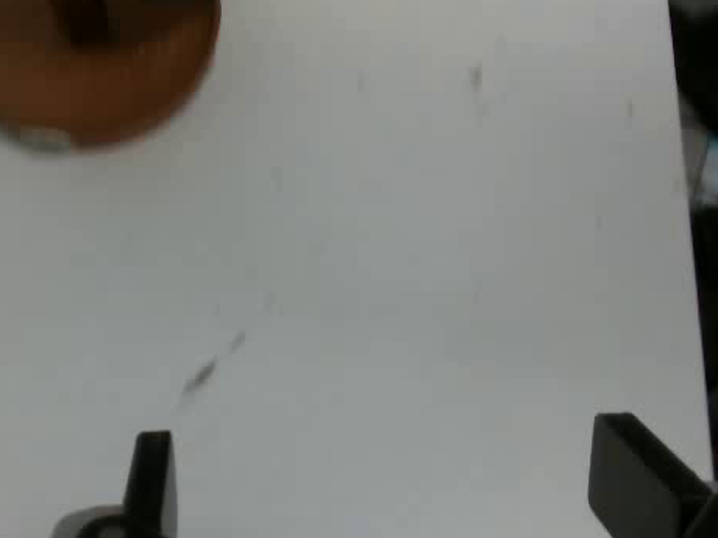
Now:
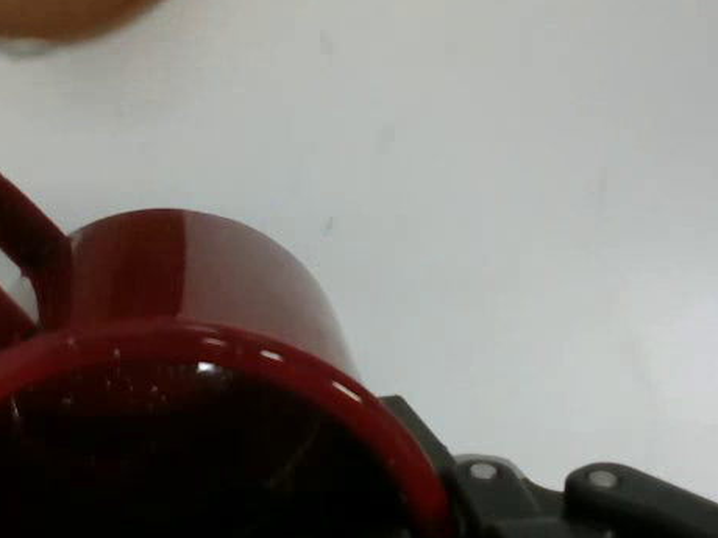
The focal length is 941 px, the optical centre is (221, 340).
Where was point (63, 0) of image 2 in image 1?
[80, 118]
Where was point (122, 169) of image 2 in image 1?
[105, 241]
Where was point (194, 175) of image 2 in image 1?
[161, 251]
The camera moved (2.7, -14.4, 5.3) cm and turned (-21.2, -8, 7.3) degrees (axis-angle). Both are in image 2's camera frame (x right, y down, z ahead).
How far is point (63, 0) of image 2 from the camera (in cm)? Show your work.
Same point in image 1: (80, 118)
Lens distortion: small
Without the rotation = (80, 118) rotated by (21.2, 8, -7.3) degrees = (145, -283)
Disparity in y = -283 - 0 = -283 px
Pixels from centre = -283 - 340 = -623 px
Depth = (focal length · move down - pixels from centre · move ahead) / disparity = (941 · (-14.4) - (-623) · 5.3) / (-283) = (-13550.4 - (-3301.9)) / (-283) = -10248.5 / (-283) = 36.2 cm
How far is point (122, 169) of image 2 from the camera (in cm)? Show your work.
Same point in image 1: (105, 241)
Lens distortion: small
Without the rotation = (105, 241) rotated by (21.2, 8, -7.3) degrees = (196, -131)
Disparity in y = -131 - 169 = -300 px
Pixels from centre = -131 - 340 = -471 px
Depth = (focal length · move down - pixels from centre · move ahead) / disparity = (941 · (-14.4) - (-471) · 5.3) / (-300) = (-13550.4 - (-2496.3)) / (-300) = -11054.1 / (-300) = 36.8 cm
